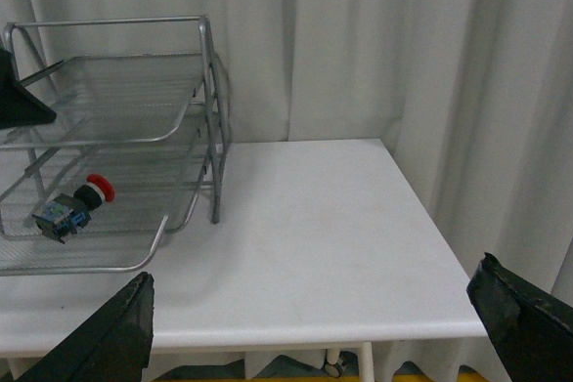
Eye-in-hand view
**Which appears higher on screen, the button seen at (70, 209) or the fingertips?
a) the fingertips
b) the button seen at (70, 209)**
b

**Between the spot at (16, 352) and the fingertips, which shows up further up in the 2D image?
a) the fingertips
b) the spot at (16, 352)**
a

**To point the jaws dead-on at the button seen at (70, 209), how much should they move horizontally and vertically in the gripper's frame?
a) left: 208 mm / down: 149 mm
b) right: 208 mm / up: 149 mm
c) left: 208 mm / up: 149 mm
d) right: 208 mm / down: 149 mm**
a

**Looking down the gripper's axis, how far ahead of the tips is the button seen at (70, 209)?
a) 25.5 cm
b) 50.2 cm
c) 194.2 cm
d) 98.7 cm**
a

